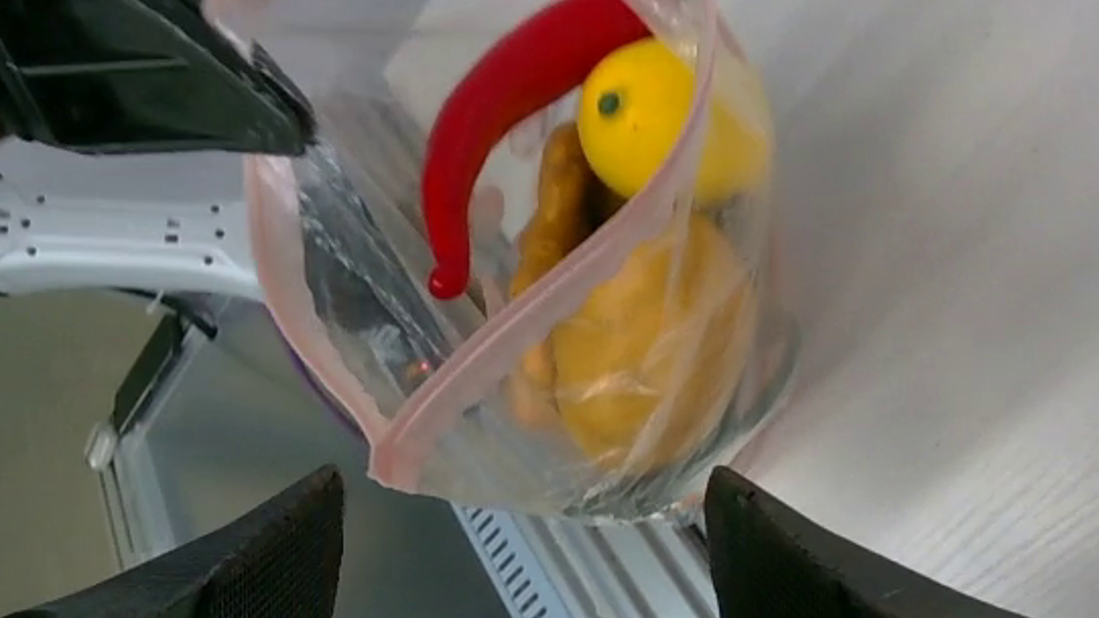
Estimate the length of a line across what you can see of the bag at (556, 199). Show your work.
Physical size ≈ 16.3 cm
Edge pixels: (250, 230), (771, 179)
Size in pixels = √((771 - 250)² + (230 - 179)²) = 523 px
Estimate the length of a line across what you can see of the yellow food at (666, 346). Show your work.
Physical size ≈ 7.5 cm
Edge pixels: (573, 438), (745, 271)
Size in pixels = √((745 - 573)² + (438 - 271)²) = 240 px
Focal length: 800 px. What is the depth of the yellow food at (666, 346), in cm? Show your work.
Depth = focal length × physical size / size in pixels = 800 × 7.5 / 240 = 25.0 cm
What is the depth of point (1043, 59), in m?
0.36
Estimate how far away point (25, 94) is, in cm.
21.5
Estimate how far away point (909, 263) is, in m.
0.39
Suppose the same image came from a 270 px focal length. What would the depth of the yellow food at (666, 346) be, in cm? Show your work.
Depth = focal length × physical size / size in pixels = 270 × 7.5 / 240 = 8.4 cm
